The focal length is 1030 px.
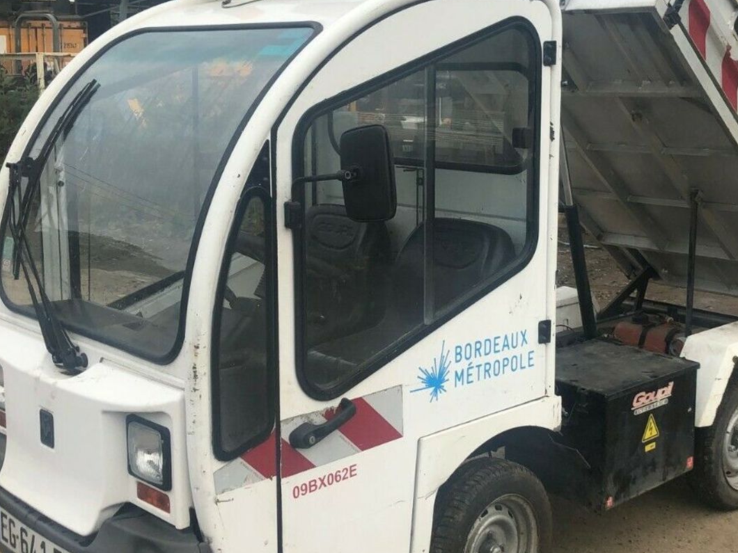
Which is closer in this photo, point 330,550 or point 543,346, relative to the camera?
point 330,550

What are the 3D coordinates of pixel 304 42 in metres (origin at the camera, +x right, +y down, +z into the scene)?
(-0.19, -0.71, 3.13)

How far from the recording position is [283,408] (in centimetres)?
308

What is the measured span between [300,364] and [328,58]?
92 cm

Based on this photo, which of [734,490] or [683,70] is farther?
[734,490]

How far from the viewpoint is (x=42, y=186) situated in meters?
3.73

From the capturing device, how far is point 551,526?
3.98 meters

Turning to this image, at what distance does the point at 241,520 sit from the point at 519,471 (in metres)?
1.24

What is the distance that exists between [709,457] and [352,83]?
2.69 m

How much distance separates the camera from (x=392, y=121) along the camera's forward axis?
133 inches

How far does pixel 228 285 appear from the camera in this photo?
2945 mm

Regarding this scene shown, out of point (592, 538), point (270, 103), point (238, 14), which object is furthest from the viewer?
point (592, 538)

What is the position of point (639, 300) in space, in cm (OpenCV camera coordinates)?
(164, 15, 614)

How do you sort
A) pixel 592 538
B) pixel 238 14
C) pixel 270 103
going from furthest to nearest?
pixel 592 538
pixel 238 14
pixel 270 103

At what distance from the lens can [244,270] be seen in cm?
297

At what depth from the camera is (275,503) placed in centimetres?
309

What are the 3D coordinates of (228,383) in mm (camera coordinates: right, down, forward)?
(-399, 304, 2984)

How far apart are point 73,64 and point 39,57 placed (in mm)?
19355

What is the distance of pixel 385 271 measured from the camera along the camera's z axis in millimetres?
3395

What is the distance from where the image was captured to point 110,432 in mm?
3109

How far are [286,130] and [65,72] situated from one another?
4.24 feet

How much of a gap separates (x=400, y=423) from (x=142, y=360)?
0.86 m

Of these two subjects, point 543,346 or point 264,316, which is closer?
point 264,316
